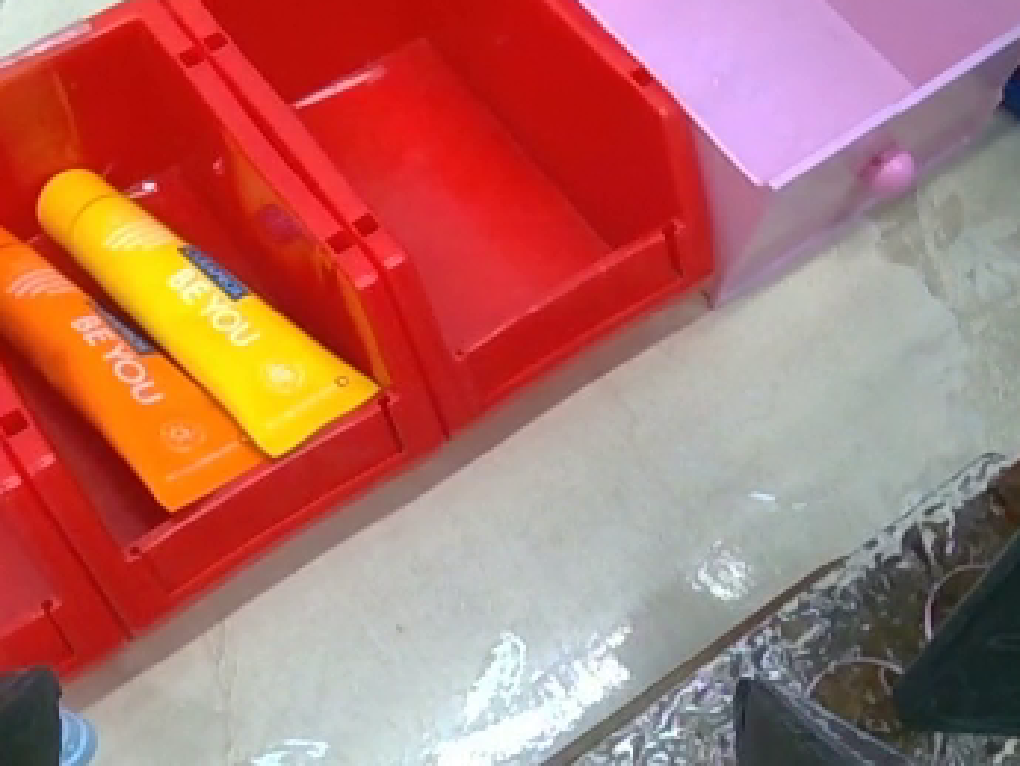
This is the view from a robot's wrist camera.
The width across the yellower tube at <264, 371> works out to 3.6 centimetres.
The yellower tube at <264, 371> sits 37.9 centimetres from the camera.
